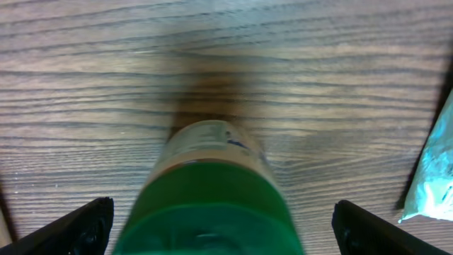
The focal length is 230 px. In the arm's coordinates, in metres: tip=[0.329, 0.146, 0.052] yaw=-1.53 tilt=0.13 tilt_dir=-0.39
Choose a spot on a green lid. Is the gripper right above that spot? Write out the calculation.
Green lid: pixel (211, 219)
Where the gripper would land: (219, 152)
Offset right in the image ~ -0.004 m
Offset up in the image ~ 0.017 m (measured in the arm's xy plane; from this camera angle, the point appears below the landing spot)
Image right, in the arm's axes = (cos(yaw), sin(yaw)) = (cos(-1.53), sin(-1.53)) = (0.041, -0.999)
Image up, in the arm's axes = (-sin(yaw), cos(yaw)) = (0.999, 0.041)
Move = offset right * image right + offset up * image up = -0.004 * (0.041, -0.999) + 0.017 * (0.999, 0.041) = (0.017, 0.005) m
Goal = tip + move = (0.329, 0.146) + (0.017, 0.005) = (0.346, 0.151) m
Length of the move = sqrt(0.017**2 + 0.005**2) = 0.018 m
Lined up (within 0.02 m)? 0.018 < 0.02, so yes
